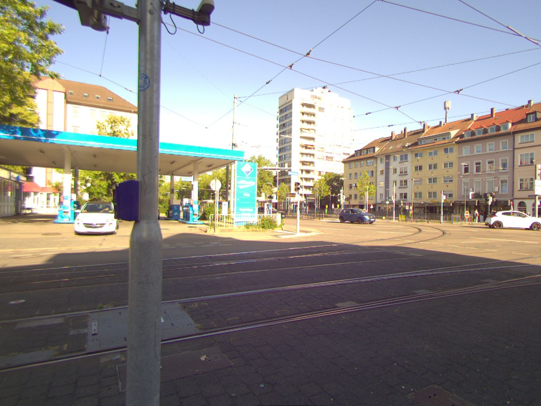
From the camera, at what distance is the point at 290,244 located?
1185cm

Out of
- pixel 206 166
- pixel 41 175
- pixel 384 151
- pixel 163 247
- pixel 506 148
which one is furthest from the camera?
pixel 384 151

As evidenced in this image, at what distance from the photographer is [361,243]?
12.4m

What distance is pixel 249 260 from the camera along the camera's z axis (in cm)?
816

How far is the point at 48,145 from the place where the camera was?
2165 centimetres

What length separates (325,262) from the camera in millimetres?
8045

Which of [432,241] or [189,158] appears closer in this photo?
[432,241]

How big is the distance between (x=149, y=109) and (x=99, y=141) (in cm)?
2103

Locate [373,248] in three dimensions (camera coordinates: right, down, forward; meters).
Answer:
(3.44, 1.45, 10.90)

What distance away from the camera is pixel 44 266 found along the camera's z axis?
24.4 feet

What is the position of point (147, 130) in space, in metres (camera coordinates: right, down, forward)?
(-0.63, -0.36, 1.78)

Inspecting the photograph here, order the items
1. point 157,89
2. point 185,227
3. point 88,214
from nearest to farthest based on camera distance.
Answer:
point 157,89 < point 88,214 < point 185,227

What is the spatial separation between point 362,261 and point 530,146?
58067mm

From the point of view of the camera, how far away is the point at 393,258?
8.66 metres

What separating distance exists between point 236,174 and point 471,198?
174 ft

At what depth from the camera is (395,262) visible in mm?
7901

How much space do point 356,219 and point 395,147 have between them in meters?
48.5

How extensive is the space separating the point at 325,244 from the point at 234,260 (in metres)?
4.38

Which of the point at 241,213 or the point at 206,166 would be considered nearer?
the point at 241,213

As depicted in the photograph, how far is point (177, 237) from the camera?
1511 centimetres

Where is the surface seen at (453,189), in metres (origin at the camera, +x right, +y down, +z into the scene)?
(35.07, -2.53, 61.62)

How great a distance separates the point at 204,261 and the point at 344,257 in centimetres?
358

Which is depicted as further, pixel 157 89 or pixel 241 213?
pixel 241 213
